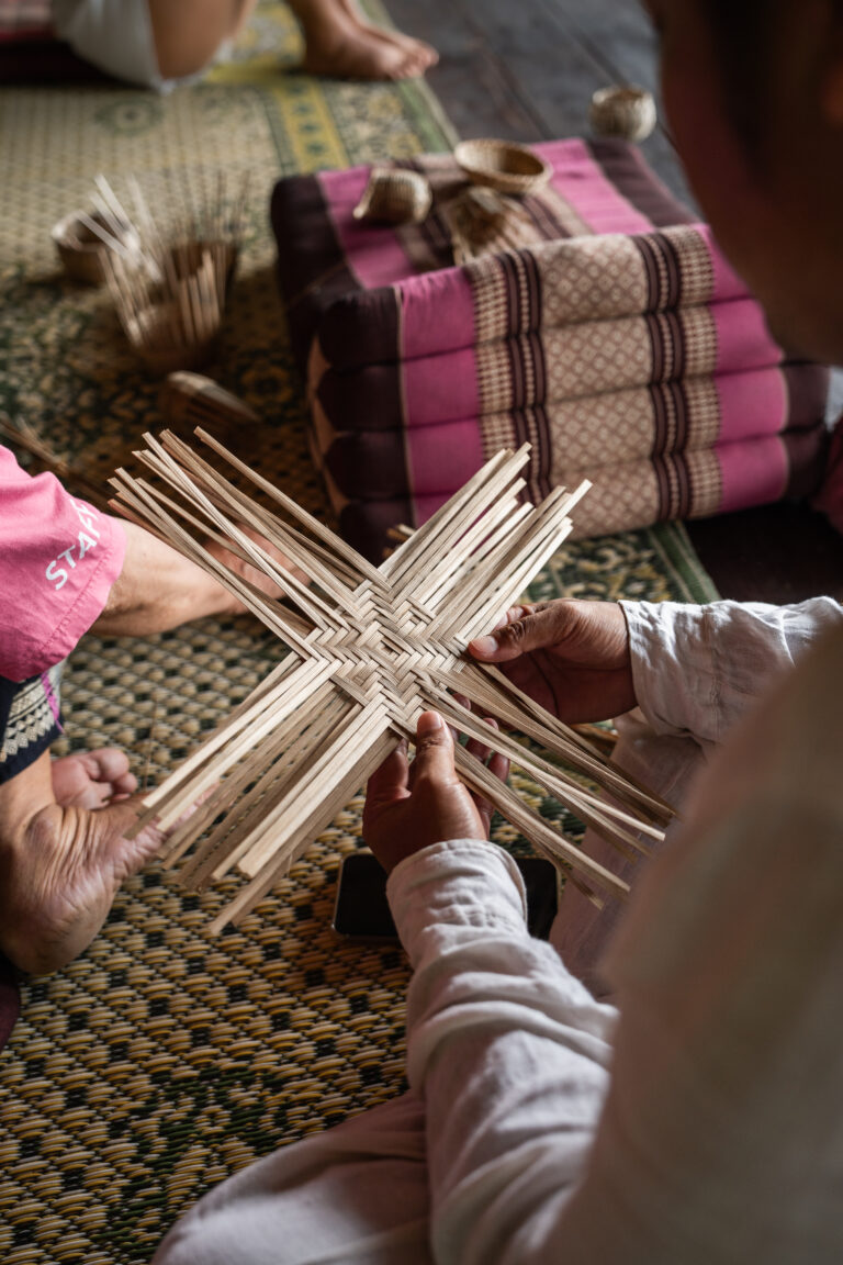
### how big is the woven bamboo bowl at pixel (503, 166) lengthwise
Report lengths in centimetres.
Approximately 9 centimeters

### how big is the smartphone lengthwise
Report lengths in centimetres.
Approximately 15 centimeters

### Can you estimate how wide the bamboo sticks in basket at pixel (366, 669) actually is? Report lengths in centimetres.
Approximately 32 centimeters

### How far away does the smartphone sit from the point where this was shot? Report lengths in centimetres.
Approximately 94 centimeters

